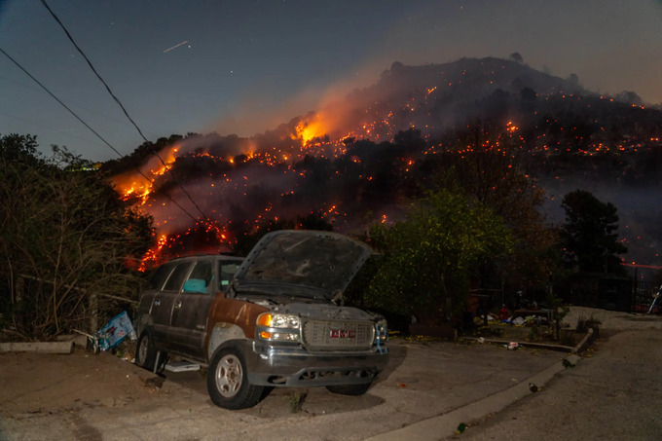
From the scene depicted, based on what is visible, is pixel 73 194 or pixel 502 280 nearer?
pixel 73 194

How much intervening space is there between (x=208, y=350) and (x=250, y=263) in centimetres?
116

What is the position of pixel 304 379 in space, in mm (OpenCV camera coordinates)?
(-276, 1637, 4836)

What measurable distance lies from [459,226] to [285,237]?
8.43 m

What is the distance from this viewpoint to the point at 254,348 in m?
4.79

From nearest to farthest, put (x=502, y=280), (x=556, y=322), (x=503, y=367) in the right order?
1. (x=503, y=367)
2. (x=556, y=322)
3. (x=502, y=280)

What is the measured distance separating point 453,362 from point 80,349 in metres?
6.35

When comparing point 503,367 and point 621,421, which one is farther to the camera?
point 503,367

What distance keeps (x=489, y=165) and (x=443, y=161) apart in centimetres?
394

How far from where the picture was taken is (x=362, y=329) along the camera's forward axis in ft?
17.8

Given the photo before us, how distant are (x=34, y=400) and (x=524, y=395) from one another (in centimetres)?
603

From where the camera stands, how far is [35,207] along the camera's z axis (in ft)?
23.8

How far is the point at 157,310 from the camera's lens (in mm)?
7145

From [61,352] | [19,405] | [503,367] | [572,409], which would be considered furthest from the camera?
[503,367]

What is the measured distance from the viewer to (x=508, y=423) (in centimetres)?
509

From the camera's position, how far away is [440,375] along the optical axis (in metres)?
7.35

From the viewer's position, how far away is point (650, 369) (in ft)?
28.7

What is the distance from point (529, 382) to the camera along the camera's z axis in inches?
279

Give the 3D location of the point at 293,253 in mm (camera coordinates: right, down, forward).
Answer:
(-470, 415, 5883)

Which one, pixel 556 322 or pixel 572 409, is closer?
pixel 572 409

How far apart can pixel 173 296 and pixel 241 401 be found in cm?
251

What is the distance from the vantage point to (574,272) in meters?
31.9

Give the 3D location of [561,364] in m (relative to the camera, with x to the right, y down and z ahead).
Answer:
(4.31, 2.69, 8.77)
